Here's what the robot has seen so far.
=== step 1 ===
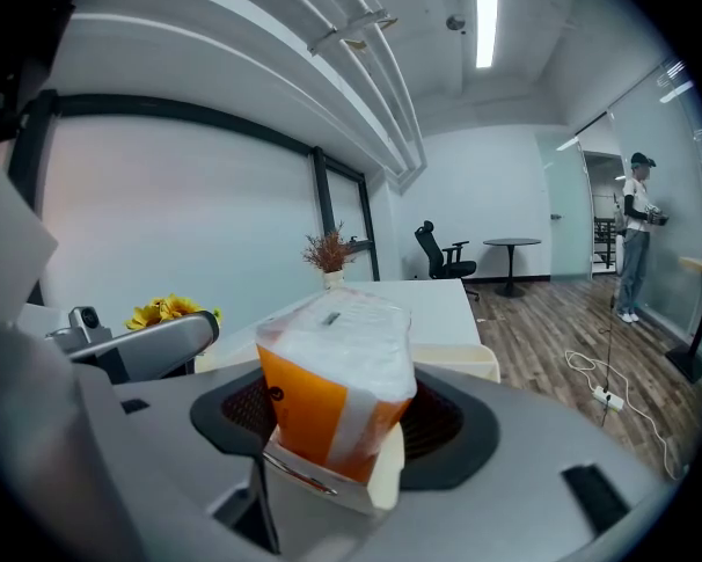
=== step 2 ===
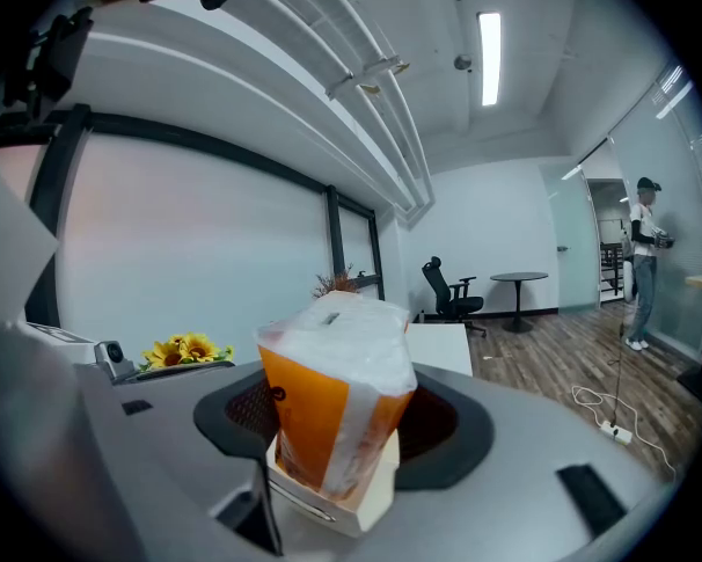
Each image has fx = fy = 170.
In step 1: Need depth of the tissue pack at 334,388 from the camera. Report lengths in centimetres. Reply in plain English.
The tissue pack at 334,388 is at a depth of 7.2 cm.
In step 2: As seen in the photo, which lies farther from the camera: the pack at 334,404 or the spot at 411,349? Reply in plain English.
Of the pack at 334,404 and the spot at 411,349, the more distant from the viewpoint is the spot at 411,349.
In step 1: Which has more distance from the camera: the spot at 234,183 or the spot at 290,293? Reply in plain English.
Measured from the camera, the farther of the spot at 290,293 and the spot at 234,183 is the spot at 290,293.
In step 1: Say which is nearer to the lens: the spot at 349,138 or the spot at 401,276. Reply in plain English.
Of the spot at 349,138 and the spot at 401,276, the shallower in depth is the spot at 349,138.
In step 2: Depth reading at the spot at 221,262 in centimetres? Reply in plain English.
From the lens, the spot at 221,262 is about 76.9 cm away.
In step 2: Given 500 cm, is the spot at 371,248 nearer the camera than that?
Yep
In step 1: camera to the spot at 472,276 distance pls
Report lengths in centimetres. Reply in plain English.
Seen from the camera, the spot at 472,276 lies at a depth of 266.2 cm.
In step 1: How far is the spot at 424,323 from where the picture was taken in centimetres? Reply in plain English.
The estimated depth of the spot at 424,323 from the camera is 39.2 cm.
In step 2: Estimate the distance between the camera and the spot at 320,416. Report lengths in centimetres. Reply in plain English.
The spot at 320,416 sits 7.5 cm from the camera.
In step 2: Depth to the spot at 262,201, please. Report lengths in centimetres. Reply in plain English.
From the lens, the spot at 262,201 is about 98.5 cm away.
